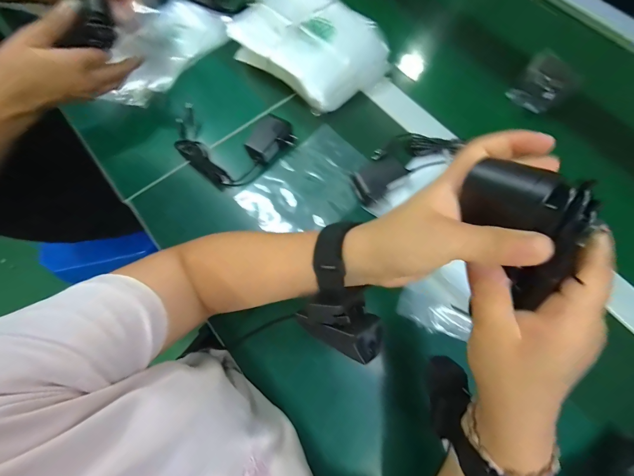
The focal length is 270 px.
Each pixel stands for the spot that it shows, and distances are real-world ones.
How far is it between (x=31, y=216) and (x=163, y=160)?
25.3 cm

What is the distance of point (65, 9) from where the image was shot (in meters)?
0.33

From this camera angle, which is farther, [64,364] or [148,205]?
[148,205]

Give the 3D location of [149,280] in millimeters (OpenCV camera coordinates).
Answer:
(-153, 39, 246)

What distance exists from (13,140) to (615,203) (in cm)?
144.9

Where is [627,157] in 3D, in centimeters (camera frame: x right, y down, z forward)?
(96.7, -25.2, 83.6)

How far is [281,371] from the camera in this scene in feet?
1.05

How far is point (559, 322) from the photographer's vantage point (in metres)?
0.14

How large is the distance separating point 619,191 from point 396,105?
2.977 feet

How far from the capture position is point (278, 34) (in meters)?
0.39

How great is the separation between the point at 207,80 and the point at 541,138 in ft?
1.63

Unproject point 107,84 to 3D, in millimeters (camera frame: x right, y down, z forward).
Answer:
(-303, -221, 388)

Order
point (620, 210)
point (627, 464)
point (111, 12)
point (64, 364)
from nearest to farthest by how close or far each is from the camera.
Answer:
1. point (64, 364)
2. point (627, 464)
3. point (111, 12)
4. point (620, 210)

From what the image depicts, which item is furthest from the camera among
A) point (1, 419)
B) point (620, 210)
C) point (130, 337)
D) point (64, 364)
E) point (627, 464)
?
point (620, 210)

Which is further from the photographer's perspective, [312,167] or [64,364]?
[312,167]

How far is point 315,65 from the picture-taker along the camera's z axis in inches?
16.28

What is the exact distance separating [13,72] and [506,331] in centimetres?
55.5

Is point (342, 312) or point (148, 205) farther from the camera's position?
point (148, 205)

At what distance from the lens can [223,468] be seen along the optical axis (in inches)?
7.08

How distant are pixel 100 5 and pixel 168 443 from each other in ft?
1.64

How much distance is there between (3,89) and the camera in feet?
1.04

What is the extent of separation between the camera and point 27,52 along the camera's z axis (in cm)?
32.3

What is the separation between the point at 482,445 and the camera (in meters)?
0.18
